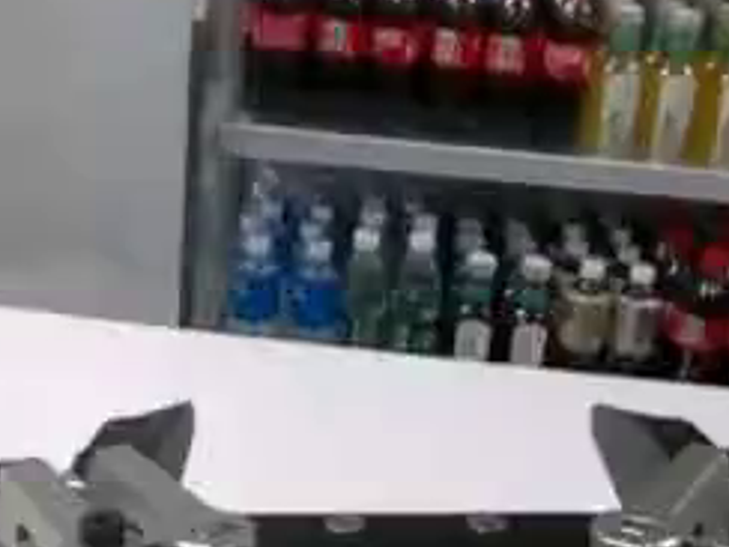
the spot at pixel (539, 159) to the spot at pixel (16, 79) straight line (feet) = 3.4
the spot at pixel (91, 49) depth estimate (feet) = 5.8
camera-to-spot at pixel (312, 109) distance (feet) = 4.1
